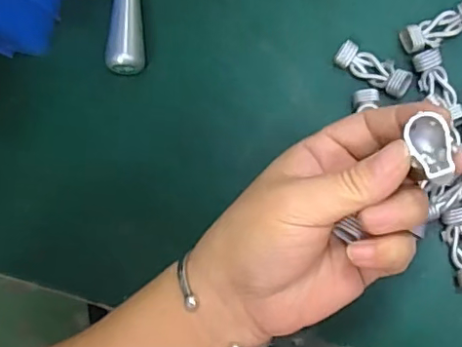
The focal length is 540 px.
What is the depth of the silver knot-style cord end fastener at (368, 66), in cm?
31.4
